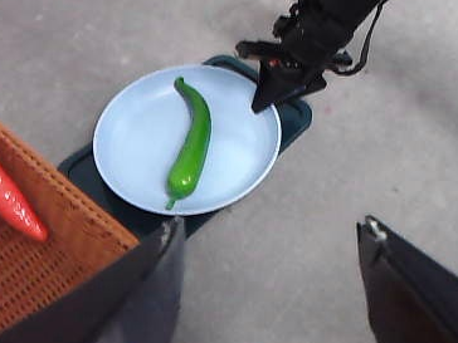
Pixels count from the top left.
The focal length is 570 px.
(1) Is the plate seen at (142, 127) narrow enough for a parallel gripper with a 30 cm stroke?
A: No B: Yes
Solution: B
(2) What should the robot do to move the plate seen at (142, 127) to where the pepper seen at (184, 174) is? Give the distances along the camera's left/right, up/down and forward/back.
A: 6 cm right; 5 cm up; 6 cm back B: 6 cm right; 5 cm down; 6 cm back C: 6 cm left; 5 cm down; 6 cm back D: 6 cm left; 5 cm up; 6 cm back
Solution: B
